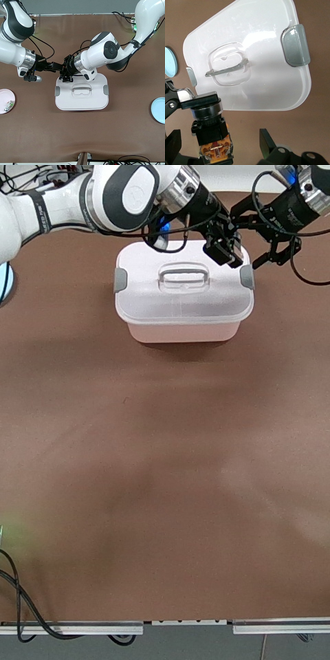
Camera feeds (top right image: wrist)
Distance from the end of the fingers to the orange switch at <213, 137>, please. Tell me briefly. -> Right now, the orange switch at <213, 137> is 0.7 in from the gripper tips.
